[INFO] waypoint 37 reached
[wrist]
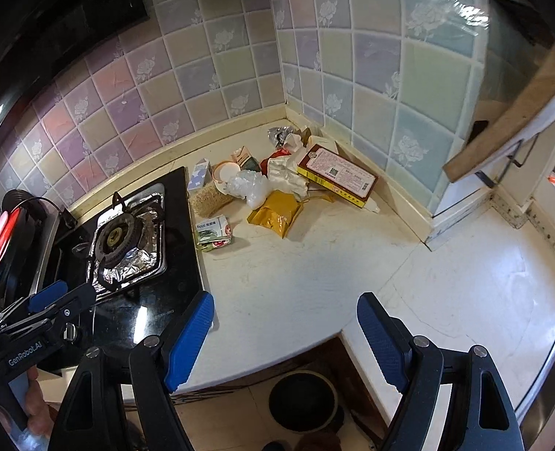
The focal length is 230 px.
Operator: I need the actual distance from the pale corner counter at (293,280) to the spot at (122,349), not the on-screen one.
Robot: 0.31 m.
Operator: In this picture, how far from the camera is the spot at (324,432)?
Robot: 0.62 m.
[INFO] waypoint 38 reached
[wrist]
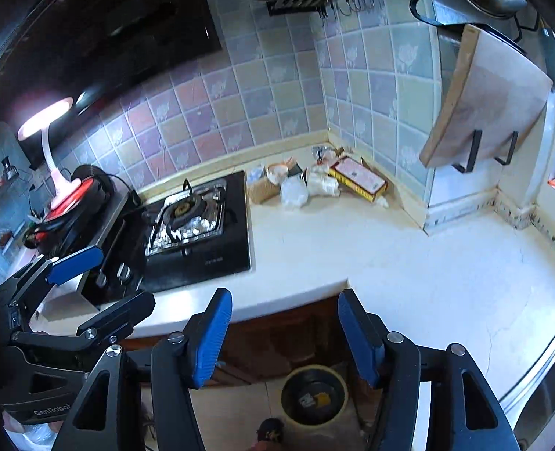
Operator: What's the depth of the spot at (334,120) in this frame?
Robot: 0.69 m.
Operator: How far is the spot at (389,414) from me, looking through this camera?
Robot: 0.04 m.
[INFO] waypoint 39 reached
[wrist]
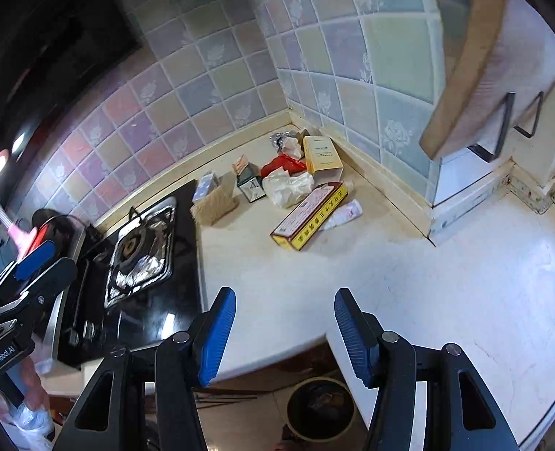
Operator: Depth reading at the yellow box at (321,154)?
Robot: 0.40 m.
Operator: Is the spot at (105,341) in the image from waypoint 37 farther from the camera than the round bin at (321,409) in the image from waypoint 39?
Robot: No.
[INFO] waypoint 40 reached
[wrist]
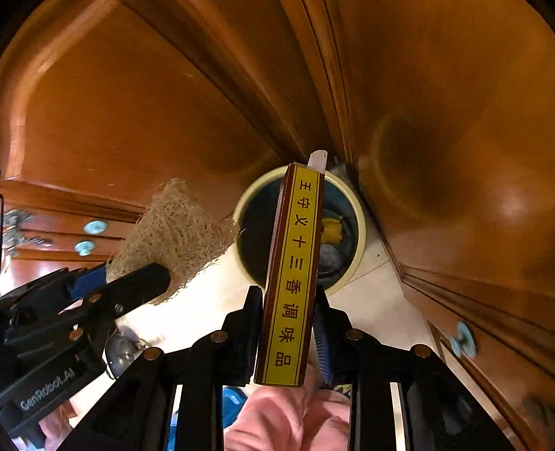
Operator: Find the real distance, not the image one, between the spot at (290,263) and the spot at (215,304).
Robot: 0.69 m.
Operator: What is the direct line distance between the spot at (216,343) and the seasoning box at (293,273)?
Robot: 0.05 m.
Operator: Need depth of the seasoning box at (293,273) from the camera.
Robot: 0.10 m.
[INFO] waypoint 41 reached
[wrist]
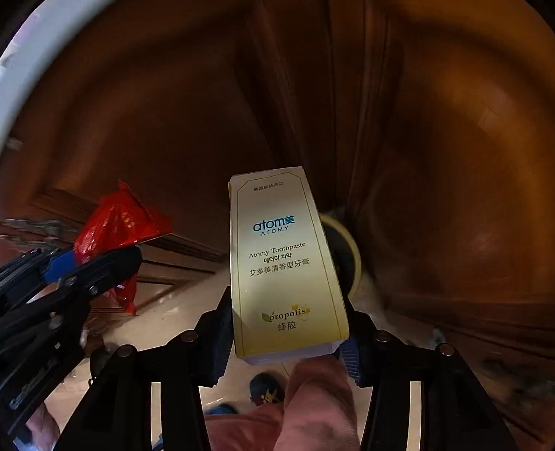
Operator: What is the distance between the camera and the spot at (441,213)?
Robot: 0.17 m.
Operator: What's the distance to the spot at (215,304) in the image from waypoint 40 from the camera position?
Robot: 0.71 m.
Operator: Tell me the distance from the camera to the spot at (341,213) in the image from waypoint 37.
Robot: 0.37 m.
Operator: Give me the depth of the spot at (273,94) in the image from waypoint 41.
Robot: 0.24 m.
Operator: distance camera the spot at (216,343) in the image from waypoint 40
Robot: 0.07 m.
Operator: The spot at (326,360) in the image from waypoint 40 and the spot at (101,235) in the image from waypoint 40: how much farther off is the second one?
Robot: 0.26 m.
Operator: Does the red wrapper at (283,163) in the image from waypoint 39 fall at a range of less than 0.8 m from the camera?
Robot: Yes.
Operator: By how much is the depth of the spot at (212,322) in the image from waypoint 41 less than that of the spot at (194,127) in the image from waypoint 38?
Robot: 0.61 m.
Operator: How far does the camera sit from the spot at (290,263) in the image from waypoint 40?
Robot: 0.10 m.
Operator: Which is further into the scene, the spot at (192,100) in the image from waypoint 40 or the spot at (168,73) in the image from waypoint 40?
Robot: The spot at (192,100) in the image from waypoint 40.
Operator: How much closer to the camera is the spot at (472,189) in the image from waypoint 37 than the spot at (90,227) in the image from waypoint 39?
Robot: 0.30 m.
